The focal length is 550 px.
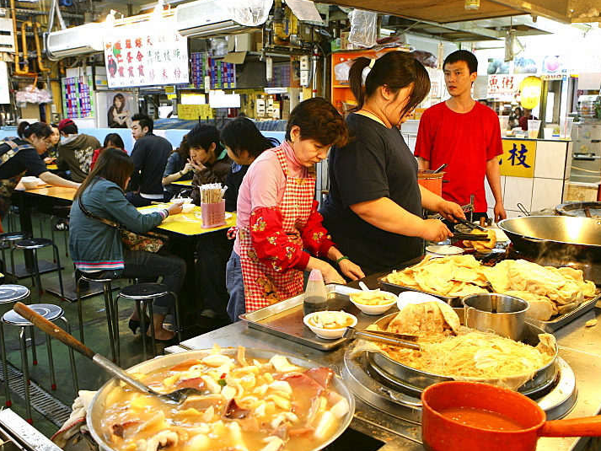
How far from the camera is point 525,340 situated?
66.9 inches

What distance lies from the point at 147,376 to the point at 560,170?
24.4 ft

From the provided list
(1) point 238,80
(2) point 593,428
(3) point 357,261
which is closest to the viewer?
(2) point 593,428

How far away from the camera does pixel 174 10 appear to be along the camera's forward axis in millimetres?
8359

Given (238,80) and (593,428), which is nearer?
(593,428)

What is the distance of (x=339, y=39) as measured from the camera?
7780 mm

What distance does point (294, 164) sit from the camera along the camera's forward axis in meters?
2.69

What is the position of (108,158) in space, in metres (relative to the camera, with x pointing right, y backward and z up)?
(-1.49, -4.23, 0.52)

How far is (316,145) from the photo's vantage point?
2524 mm

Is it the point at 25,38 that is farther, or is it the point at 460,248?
the point at 25,38

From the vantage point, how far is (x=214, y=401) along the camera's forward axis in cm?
126

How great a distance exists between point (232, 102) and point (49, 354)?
6.86 metres

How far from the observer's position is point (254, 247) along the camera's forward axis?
2548 mm

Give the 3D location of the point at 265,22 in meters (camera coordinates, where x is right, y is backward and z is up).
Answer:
(-0.45, -7.13, 2.61)

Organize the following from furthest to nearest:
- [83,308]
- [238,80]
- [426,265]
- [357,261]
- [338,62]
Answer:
[238,80], [338,62], [83,308], [357,261], [426,265]

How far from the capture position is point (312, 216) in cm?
281

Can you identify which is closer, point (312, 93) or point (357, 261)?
point (357, 261)

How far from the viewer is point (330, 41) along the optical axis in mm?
7872

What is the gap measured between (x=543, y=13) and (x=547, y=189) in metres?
5.11

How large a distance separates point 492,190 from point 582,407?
3033 millimetres

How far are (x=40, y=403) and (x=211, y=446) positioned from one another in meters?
3.14

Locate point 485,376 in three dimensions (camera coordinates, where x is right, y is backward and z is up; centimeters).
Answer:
(45, -132, -37)

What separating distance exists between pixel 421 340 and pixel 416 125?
25.3 feet
